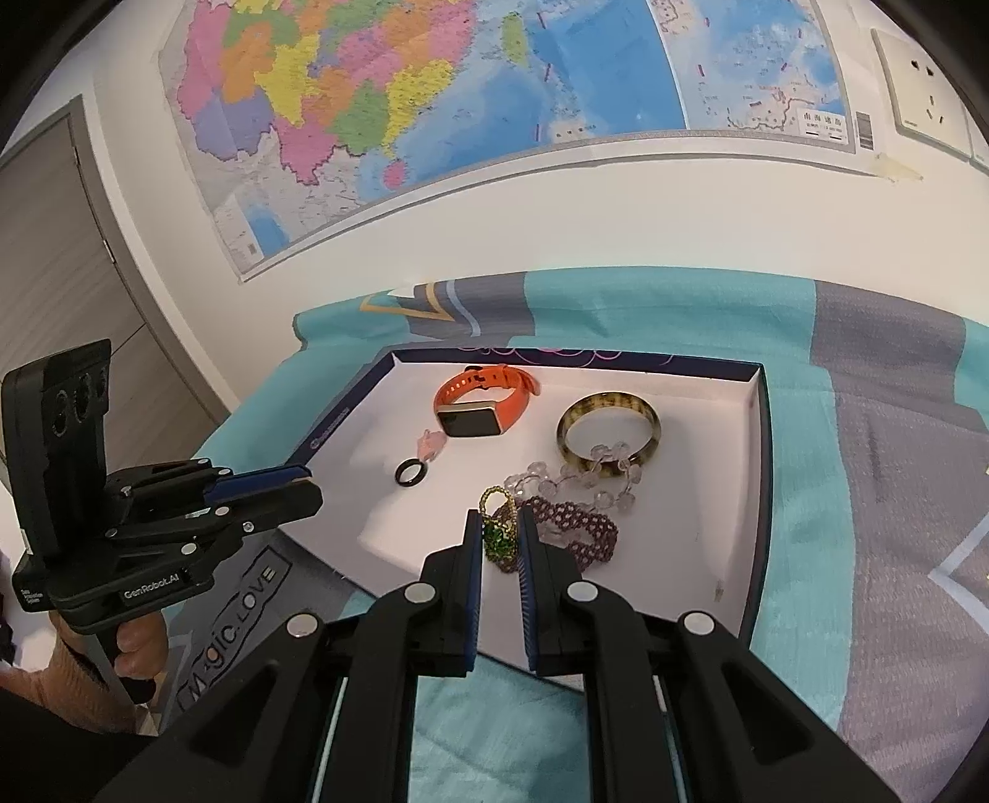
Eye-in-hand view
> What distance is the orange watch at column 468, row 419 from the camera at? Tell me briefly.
The orange watch at column 468, row 419 has a depth from the camera of 24.4 cm.
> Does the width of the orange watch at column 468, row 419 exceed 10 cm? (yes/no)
no
